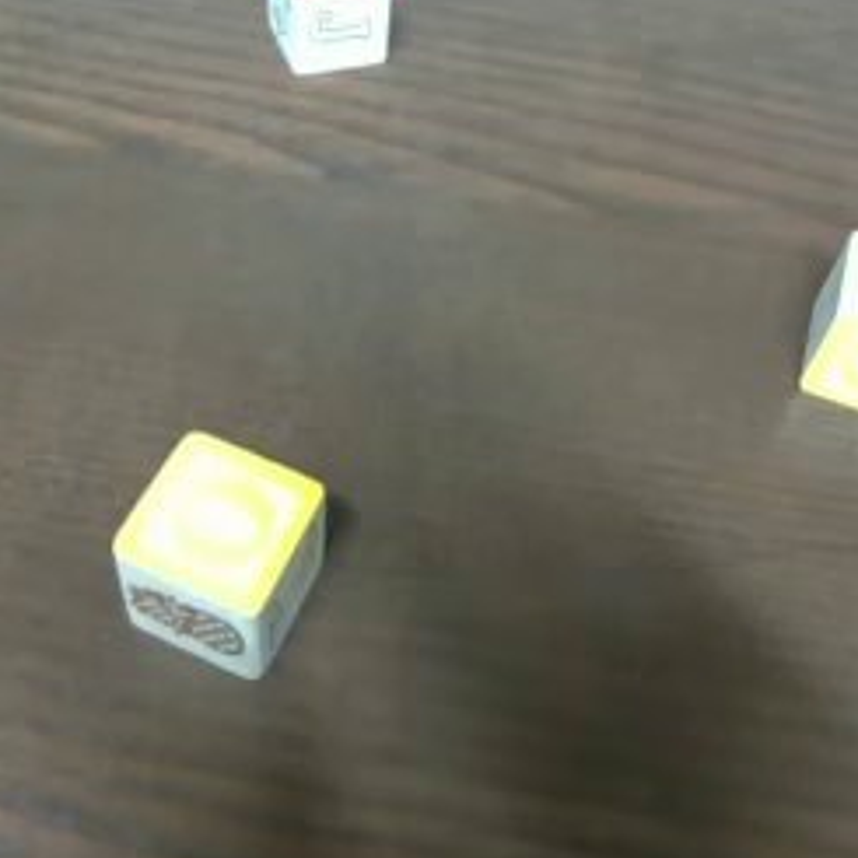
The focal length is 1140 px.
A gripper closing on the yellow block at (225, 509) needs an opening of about 2.9 cm.
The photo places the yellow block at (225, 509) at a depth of 20.9 cm.
